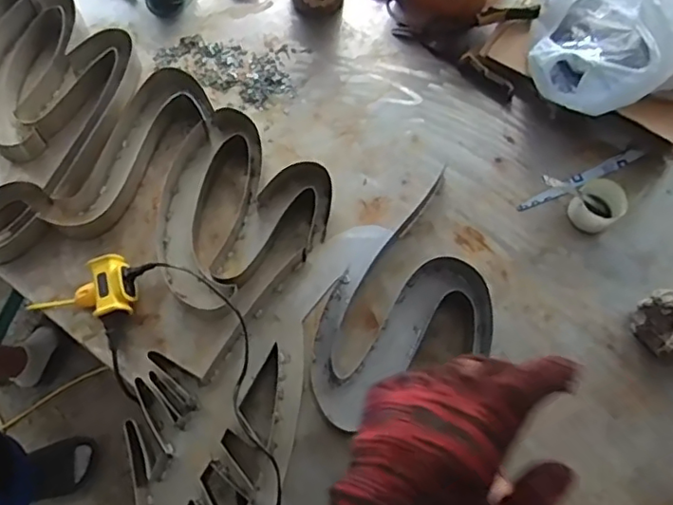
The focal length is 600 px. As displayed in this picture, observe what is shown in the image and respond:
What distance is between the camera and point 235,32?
3.388 feet

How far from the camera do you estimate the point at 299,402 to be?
0.80 meters

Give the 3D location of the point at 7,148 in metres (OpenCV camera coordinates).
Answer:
(-0.522, -0.165, 0.899)

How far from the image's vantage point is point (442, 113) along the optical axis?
999mm

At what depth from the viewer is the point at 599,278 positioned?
0.92 metres

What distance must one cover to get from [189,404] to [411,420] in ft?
1.81

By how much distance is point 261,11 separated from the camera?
1.06m

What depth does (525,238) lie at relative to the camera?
0.92 metres

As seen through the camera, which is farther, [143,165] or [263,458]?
[143,165]

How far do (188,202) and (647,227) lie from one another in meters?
0.70

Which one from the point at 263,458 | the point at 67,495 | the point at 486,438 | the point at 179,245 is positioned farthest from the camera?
the point at 67,495

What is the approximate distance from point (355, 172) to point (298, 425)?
15.59 inches

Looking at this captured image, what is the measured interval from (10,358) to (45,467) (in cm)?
27.5

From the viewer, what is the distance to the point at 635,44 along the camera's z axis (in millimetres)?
872

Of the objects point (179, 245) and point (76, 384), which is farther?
point (76, 384)

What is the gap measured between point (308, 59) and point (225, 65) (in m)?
0.14

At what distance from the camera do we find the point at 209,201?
3.001 feet

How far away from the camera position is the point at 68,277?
0.86 m

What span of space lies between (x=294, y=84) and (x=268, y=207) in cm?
25.4

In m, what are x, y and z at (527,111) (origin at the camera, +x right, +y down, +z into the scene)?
(0.312, -0.237, 1.009)

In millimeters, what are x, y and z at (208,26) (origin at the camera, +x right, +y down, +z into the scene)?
(-230, -403, 1027)

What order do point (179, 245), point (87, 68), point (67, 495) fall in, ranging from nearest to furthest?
point (179, 245)
point (87, 68)
point (67, 495)
